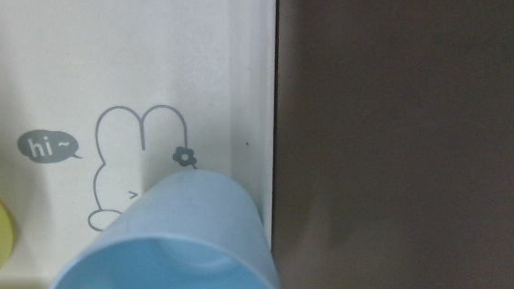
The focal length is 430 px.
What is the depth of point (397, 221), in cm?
20.8
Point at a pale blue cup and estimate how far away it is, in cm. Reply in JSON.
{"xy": [170, 282], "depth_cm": 20.1}
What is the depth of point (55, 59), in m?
0.186
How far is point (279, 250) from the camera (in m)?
0.215
